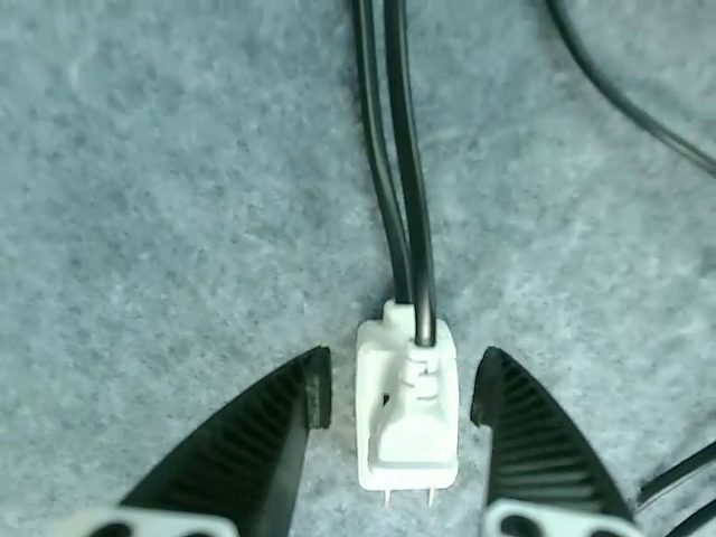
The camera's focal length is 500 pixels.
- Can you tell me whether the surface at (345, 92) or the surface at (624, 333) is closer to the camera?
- The surface at (345, 92) sits closer.
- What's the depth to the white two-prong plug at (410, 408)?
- Roughly 5.3 in.
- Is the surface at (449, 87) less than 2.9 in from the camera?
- no
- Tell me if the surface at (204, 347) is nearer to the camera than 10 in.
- yes
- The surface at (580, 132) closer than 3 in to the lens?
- no
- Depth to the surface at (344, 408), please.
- 6.3 in.
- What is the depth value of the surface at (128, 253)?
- Around 5.5 in.
